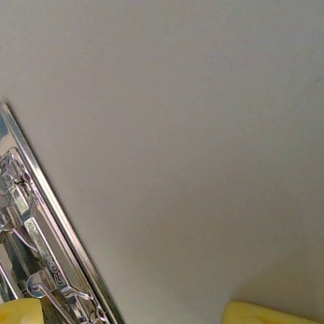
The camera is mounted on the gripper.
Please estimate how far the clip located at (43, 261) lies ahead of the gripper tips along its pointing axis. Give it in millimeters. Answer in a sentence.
Along where the gripper points, the separation between its tips and the clip located at (43, 261) is 31 millimeters.
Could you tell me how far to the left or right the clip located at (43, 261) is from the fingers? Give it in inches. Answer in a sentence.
Measured sideways from the fingers, the position of the clip located at (43, 261) is 1.2 inches to the left.
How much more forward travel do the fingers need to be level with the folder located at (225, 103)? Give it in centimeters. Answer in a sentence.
Looking down the gripper's axis, the fingertips are behind the folder located at (225, 103) by 1.1 centimeters.
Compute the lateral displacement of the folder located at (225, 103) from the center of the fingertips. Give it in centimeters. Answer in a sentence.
The off-center distance of the folder located at (225, 103) from the gripper centerline is 1.9 centimeters to the right.
